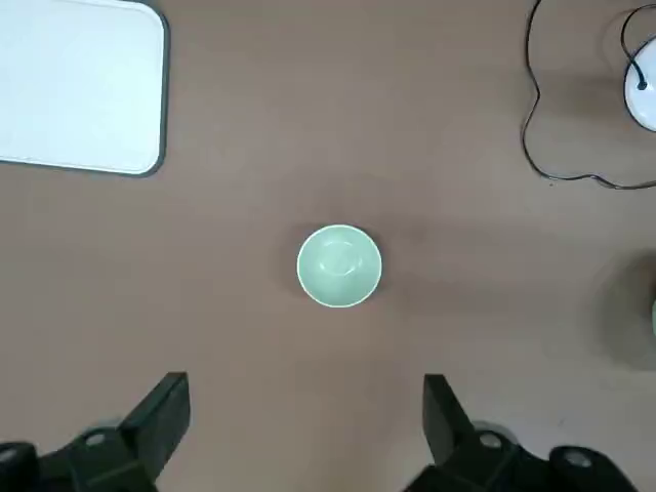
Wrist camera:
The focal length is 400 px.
<question>What depth would a depth sensor at the camera report for the small pale green bowl?</question>
<answer>Roughly 23.7 inches from the viewpoint.</answer>
<question>How broad is the small pale green bowl?</question>
<answer>Looks like 4.8 inches.</answer>
